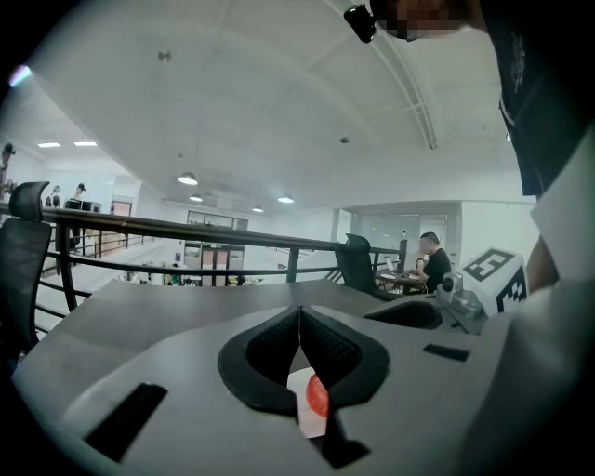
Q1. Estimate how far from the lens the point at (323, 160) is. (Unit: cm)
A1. 397.4cm

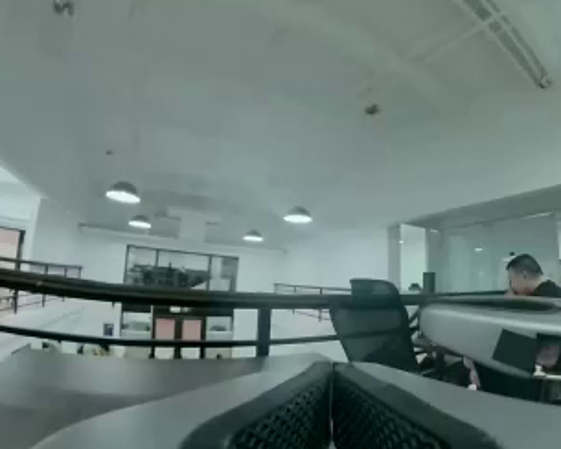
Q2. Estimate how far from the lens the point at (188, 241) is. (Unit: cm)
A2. 642.2cm

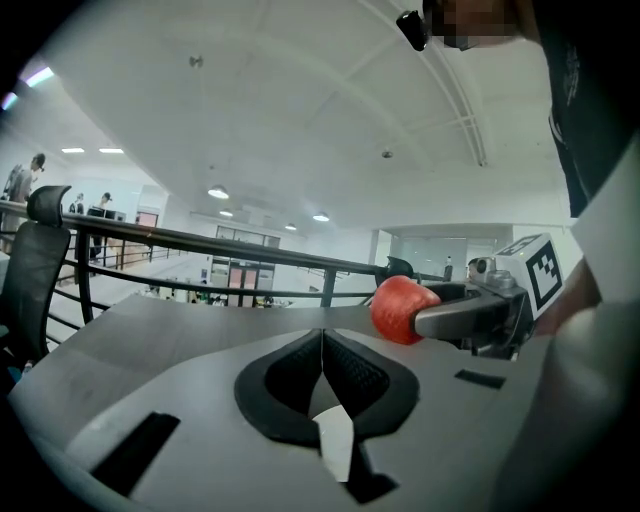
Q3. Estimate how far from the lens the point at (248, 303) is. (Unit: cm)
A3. 759.3cm

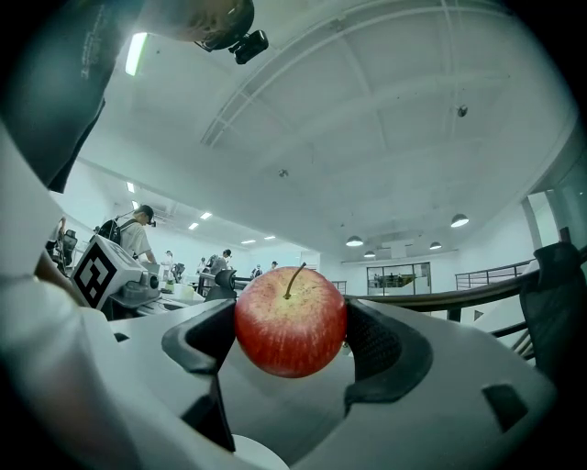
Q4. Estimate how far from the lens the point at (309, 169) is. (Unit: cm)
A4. 316.3cm

